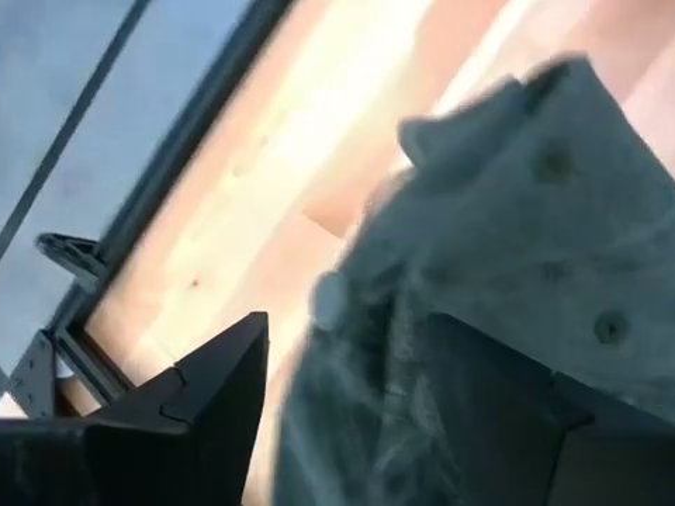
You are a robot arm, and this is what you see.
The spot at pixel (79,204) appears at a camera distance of 152.3 cm.
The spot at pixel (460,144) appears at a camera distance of 13.7 cm.
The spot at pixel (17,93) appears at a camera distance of 170.2 cm.
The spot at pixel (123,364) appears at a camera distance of 37.1 cm.
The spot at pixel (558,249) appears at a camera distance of 13.1 cm.
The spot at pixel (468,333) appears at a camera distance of 9.3 cm.
